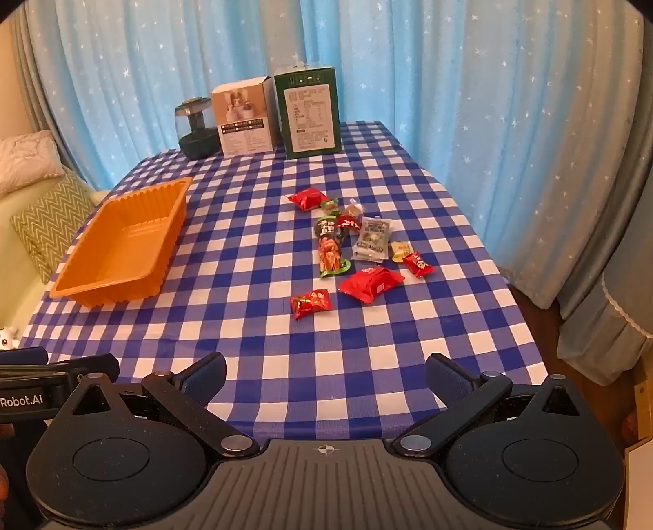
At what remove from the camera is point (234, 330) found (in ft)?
1.132

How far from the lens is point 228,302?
376 millimetres

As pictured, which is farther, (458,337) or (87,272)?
(87,272)

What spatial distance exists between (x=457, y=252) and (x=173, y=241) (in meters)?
0.438

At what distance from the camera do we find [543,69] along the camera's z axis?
0.574 metres

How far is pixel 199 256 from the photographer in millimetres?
448

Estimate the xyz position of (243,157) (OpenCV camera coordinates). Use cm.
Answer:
(-20.1, -30.8, 69.5)

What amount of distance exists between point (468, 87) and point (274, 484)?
3.273 feet

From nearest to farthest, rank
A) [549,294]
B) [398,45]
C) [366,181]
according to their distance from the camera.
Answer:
[366,181] → [398,45] → [549,294]

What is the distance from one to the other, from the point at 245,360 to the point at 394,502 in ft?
0.972

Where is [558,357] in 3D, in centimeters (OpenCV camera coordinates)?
(102.1, 32.9, 101.8)

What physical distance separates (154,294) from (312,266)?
0.233 meters

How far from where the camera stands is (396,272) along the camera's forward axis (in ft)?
1.260

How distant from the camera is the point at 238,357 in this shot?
31.9cm

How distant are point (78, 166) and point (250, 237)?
57.61 inches

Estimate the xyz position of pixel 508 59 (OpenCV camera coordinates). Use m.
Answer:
(0.529, -0.642, 0.578)

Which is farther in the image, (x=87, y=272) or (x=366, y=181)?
(x=366, y=181)

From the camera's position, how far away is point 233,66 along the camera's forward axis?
0.797 meters

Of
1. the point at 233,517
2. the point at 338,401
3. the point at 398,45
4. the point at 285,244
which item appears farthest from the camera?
the point at 398,45

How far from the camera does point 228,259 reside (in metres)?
0.436

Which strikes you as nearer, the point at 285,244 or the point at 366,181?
the point at 285,244

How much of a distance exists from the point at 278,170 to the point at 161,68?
759mm

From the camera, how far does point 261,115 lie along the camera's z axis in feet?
2.119
